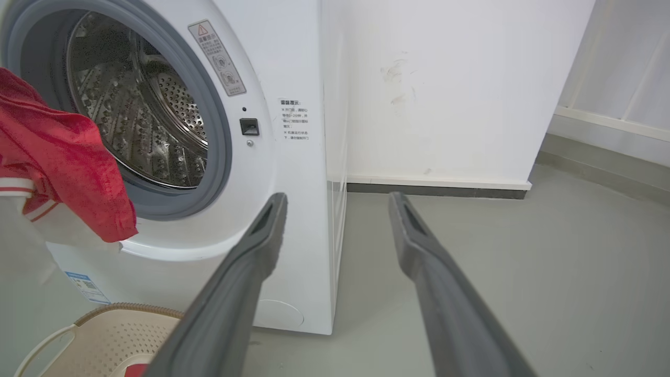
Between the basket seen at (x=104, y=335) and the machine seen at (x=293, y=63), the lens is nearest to the machine.
